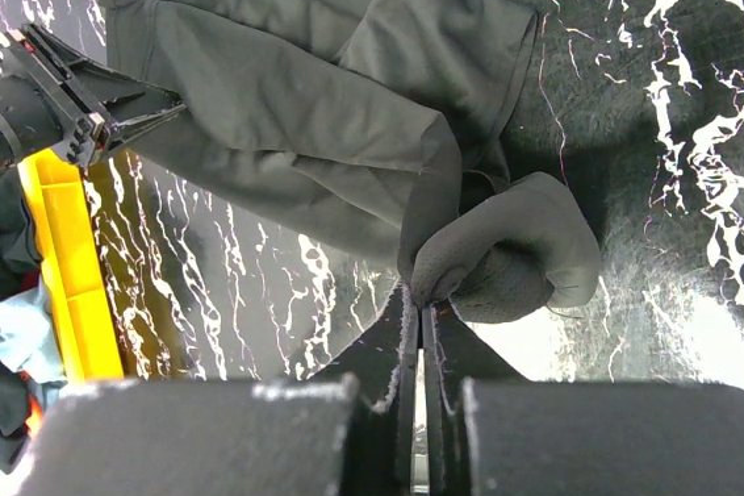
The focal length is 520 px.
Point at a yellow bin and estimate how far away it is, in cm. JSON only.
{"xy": [54, 191], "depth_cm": 54.9}
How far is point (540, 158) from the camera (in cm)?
33.5
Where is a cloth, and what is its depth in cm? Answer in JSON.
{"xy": [348, 95], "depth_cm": 36.7}
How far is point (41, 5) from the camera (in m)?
0.560
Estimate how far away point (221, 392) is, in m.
0.034
